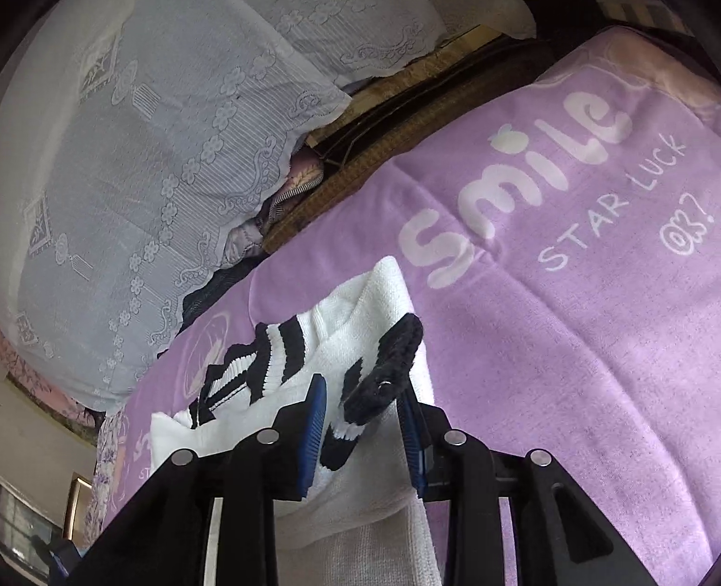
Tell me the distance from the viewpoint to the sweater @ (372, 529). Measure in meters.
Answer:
About 0.104 meters.
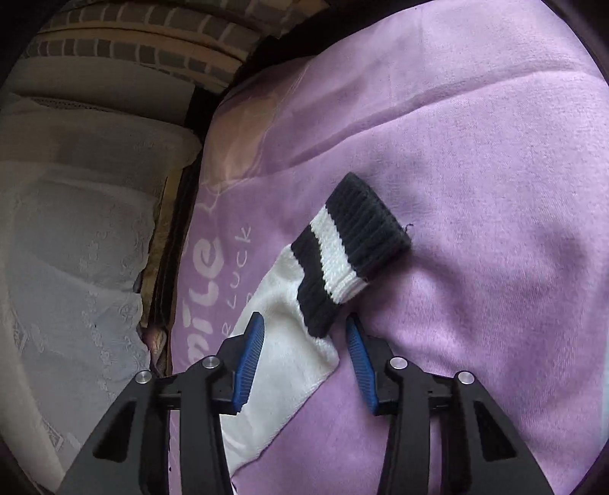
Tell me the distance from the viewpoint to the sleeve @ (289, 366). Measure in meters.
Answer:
About 0.137 meters.
